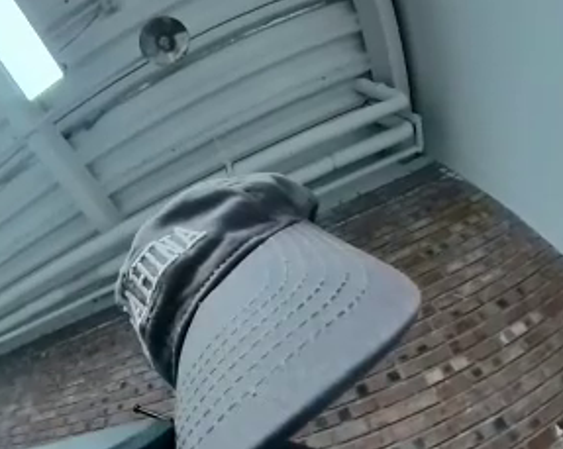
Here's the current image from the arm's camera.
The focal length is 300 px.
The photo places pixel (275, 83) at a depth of 1.61m.
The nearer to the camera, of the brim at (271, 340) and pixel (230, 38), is the brim at (271, 340).
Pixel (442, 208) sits 1.47m from the camera.
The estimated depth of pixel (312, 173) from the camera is 1.50m.
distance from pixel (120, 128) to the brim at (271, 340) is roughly 1.67m
